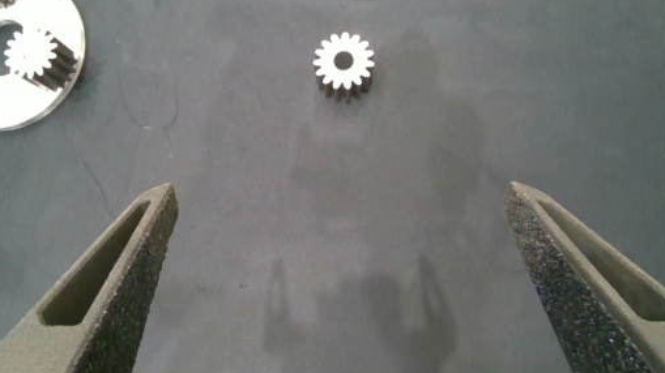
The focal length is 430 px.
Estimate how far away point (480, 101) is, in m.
0.304
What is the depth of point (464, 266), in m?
0.291
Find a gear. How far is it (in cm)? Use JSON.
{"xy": [342, 64], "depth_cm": 30.5}
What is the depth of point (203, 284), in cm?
31.1
